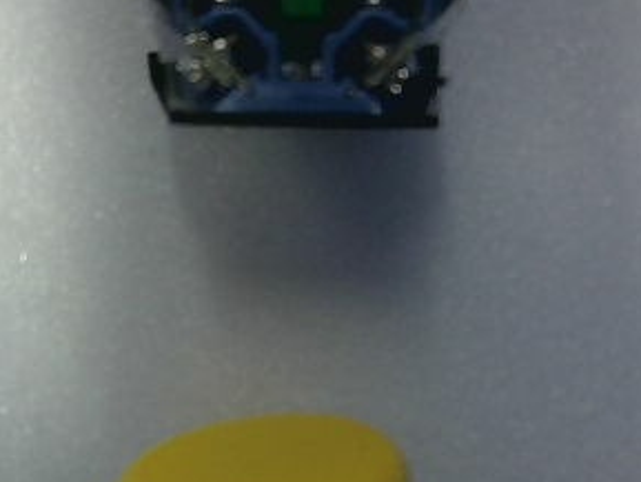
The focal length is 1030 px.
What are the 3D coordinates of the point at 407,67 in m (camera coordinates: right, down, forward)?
(0.010, -0.021, 0.125)

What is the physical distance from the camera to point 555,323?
0.522ft

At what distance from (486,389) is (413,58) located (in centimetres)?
5.7

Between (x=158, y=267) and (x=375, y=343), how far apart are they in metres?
0.034

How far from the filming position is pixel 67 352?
14.9cm

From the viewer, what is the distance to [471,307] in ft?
0.515

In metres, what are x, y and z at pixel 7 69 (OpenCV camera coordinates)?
(-0.045, -0.025, 0.145)

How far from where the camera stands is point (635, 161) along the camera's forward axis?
0.521 ft

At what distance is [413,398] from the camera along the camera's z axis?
15.7 cm

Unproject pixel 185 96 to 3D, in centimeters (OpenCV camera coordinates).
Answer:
(-1.6, -1.7, 12.1)

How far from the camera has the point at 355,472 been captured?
139 millimetres

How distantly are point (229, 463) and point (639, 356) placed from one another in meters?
0.065

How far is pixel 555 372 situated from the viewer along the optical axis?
0.524ft

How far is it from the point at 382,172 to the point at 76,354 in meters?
0.053

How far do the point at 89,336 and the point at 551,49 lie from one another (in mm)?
80

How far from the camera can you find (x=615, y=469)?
162 millimetres

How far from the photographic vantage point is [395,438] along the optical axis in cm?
15.7

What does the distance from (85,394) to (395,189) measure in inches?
2.17
